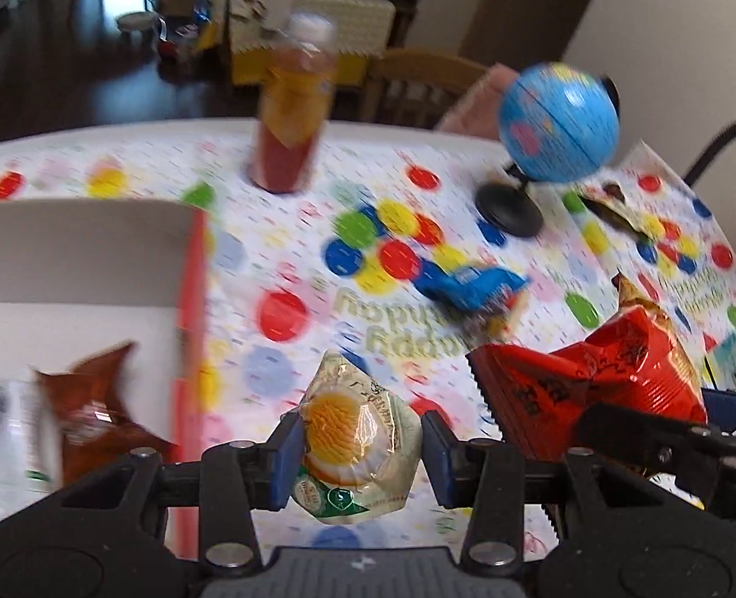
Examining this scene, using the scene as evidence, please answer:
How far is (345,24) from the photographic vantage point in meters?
1.654

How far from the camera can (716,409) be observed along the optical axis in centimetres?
15.7

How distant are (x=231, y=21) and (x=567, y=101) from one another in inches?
64.03

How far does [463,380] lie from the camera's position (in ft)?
1.222

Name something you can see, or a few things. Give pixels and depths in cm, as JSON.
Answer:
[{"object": "pale round snack packet", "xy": [358, 444], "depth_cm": 13.0}, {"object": "open red box", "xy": [36, 275], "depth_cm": 28.0}, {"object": "blue packet", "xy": [471, 288], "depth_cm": 38.1}, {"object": "spotted counter", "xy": [306, 228], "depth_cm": 43.5}]

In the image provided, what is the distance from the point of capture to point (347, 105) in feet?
6.526

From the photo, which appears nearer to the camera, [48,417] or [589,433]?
[589,433]

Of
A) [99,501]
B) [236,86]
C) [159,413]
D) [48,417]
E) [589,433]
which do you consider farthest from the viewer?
[236,86]

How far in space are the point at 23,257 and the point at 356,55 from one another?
6.083ft

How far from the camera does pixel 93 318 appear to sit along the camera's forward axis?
1.024ft

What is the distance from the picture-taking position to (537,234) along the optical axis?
53.4cm

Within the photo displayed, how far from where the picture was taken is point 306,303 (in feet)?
1.244

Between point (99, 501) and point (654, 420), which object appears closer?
point (99, 501)

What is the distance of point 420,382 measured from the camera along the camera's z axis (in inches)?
14.17

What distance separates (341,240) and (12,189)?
0.374 m

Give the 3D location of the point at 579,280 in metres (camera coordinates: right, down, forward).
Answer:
(0.256, -0.024, 0.503)

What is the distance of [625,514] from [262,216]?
1.360 feet

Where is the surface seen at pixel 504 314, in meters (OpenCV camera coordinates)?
(0.121, 0.013, 0.386)
